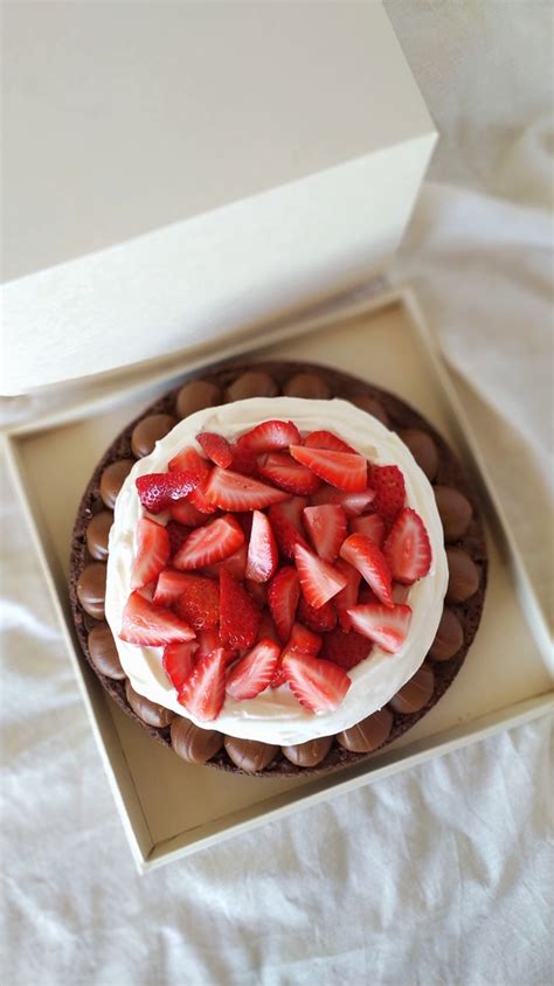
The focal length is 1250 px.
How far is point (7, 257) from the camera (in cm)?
53.2
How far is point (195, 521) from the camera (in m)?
0.583
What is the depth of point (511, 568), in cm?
65.7
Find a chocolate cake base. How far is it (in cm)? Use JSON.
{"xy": [272, 386], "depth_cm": 63.7}
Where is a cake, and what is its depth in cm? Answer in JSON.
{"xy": [277, 567], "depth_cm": 57.3}
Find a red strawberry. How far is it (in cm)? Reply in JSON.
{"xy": [240, 492], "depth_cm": 57.1}
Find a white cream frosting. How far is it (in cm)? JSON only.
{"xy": [281, 701], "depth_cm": 56.4}
